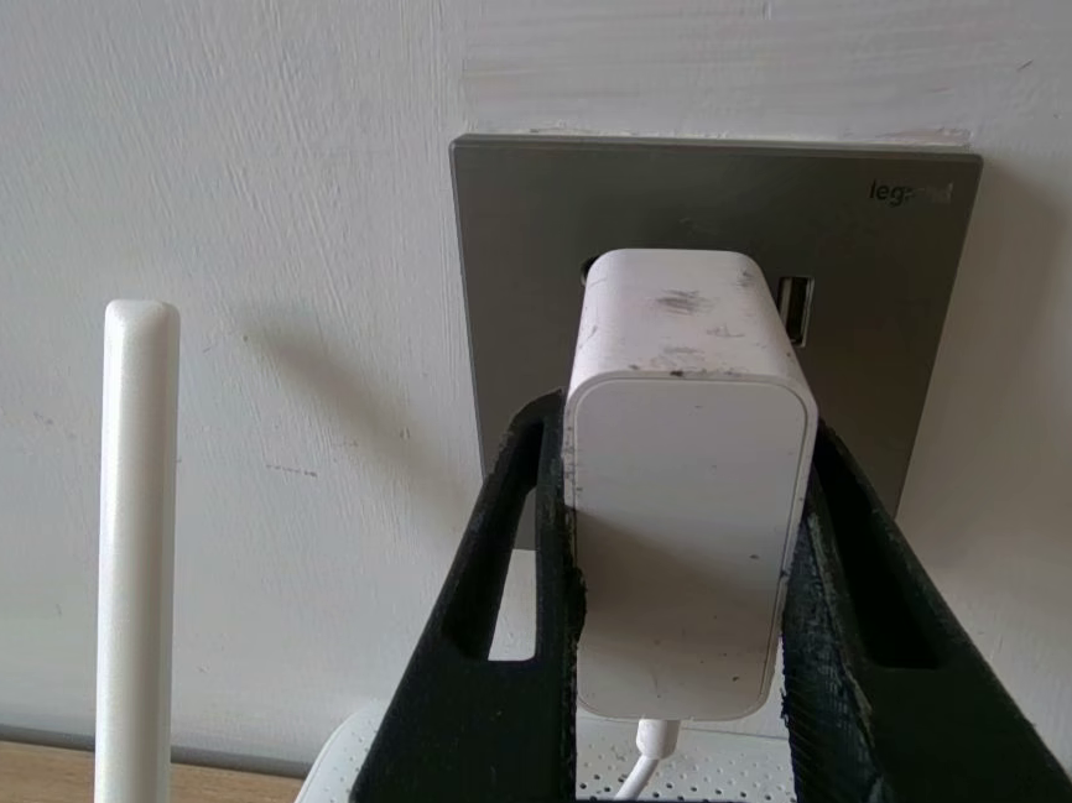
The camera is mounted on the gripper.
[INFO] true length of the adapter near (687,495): 71 millimetres
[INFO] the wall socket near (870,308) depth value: 132 millimetres
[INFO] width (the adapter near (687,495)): 30 millimetres
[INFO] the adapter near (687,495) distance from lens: 102 millimetres
